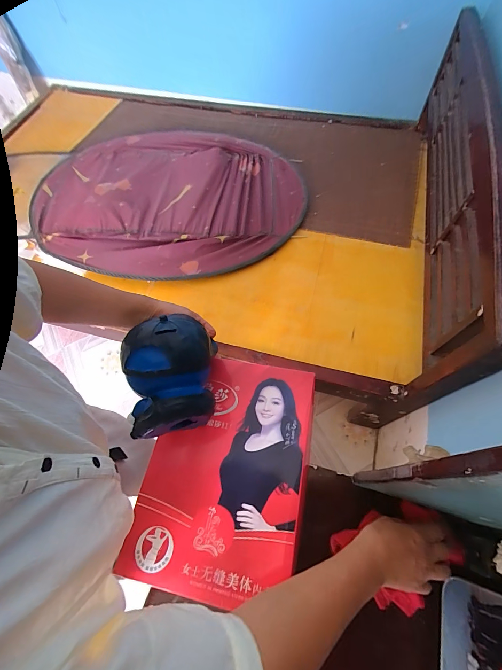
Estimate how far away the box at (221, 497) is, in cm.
46.9
